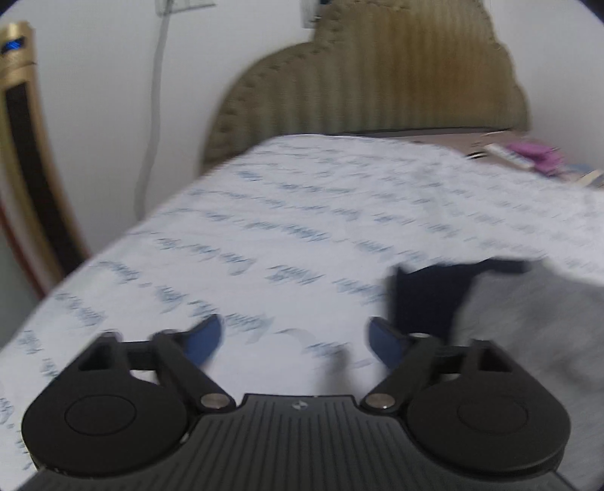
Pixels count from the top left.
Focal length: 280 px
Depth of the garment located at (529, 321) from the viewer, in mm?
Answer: I'd say 159 millimeters.
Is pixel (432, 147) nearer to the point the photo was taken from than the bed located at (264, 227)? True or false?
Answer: false
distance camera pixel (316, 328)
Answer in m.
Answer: Roughly 0.206 meters.
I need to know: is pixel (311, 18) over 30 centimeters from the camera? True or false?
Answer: true
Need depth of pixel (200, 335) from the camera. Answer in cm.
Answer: Somewhere near 12.2 centimeters.
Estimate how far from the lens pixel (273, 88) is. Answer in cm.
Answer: Estimated at 72.4 centimeters.
